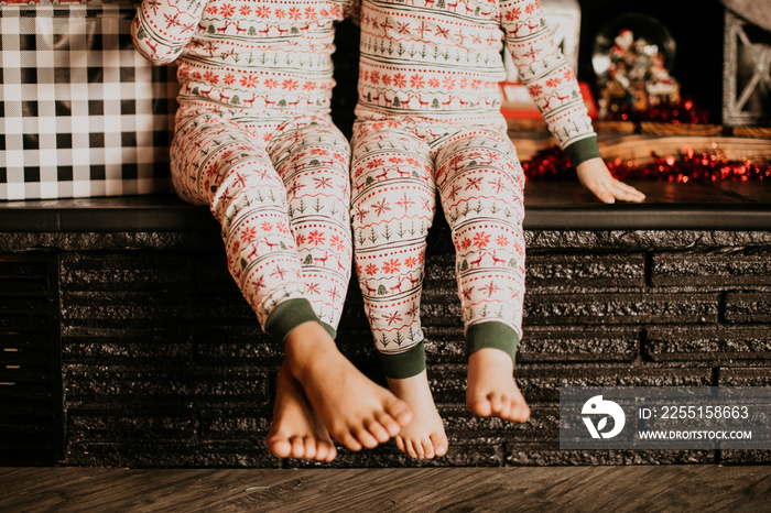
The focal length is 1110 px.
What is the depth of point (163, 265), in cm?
162.8
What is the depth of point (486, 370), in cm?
137.5
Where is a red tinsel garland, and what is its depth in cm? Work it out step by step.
Pixel: (652, 170)
Endpoints: (522, 165), (769, 170)
Span in the image = √((769 - 522)² + (170 - 165)²) = 247 px
Physical span ≈ 44.3 cm
Depth = focal length × physical span / span in the image = 1110 × 44.3 / 247 = 199.1 cm
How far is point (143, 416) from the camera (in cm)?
165.7
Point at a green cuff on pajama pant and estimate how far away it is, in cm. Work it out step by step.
Pixel: (491, 338)
Endpoints: (466, 335), (519, 340)
Span in the image = √((519 - 466)² + (340 - 335)²) = 53 px
Physical span ≈ 6.8 cm
Depth = focal length × physical span / span in the image = 1110 × 6.8 / 53 = 142.4 cm
